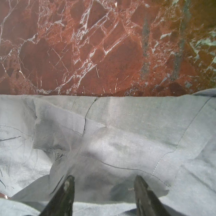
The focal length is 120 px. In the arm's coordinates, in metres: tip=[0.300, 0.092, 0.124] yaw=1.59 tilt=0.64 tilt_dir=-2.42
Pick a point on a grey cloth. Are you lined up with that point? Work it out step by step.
Grey cloth: pixel (121, 123)
Where the gripper would land if it went straight down: (126, 151)
Gap right in the image: about -0.006 m
Gap up in the image: about 0.034 m
Image right, in the arm's axes = (cos(yaw), sin(yaw)) = (cos(1.59), sin(1.59)) = (-0.019, 1.000)
Image up, in the arm's axes = (-sin(yaw), cos(yaw)) = (-1.000, -0.019)
Move = gap right * image right + gap up * image up = -0.006 * (-0.019, 1.000) + 0.034 * (-1.000, -0.019) = (-0.034, -0.007) m
Target = tip + move = (0.300, 0.092) + (-0.034, -0.007) = (0.266, 0.085) m
Distance to move = sqrt((-0.034)^2 + (-0.007)^2) = 0.035 m
Lined up (within 0.02 m)? 0.035 >= 0.02, so no
